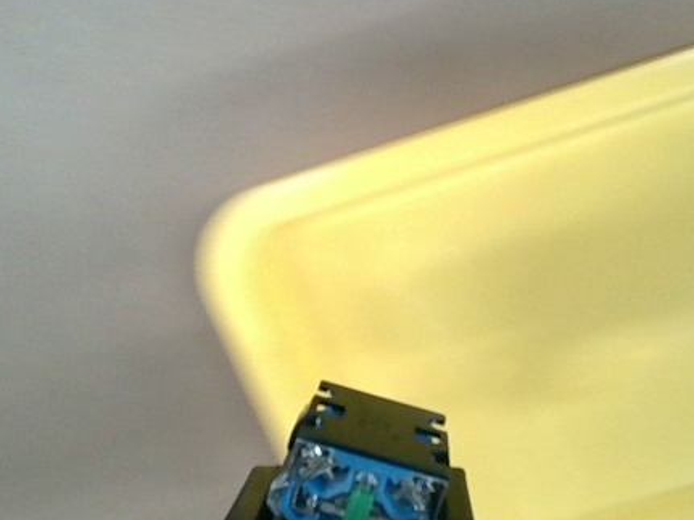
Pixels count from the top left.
### What's the depth to pixel (318, 414), in meters?
0.150

### What's the distance to the tray seen at (609, 340) from the camera position, in meters?
0.276

### the camera and pixel (472, 453) less than 0.5 m apart?
Yes

### What is the distance between the camera and pixel (335, 36), in meters?
0.242

